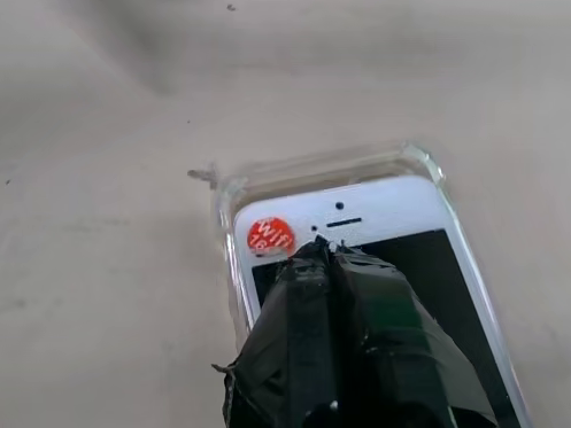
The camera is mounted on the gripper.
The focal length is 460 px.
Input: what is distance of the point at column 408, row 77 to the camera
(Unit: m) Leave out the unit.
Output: 0.137
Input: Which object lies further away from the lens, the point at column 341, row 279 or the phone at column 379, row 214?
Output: phone at column 379, row 214
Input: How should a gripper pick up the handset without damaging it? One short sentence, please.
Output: Grip it gently by the edges of its clear case and avoid pressing on the screen.
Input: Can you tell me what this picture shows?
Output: A gripper wrapped in shiny black material reaches over a white smartphone in a clear case, which lies on a plain pale surface.
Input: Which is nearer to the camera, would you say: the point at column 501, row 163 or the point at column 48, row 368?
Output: point at column 48, row 368
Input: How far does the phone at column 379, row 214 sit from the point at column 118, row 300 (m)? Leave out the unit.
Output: 0.067
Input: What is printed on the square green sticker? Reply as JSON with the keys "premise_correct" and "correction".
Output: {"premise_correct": false, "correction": "There is no square green sticker; the sticker in view is round and red-orange, with white lettering."}
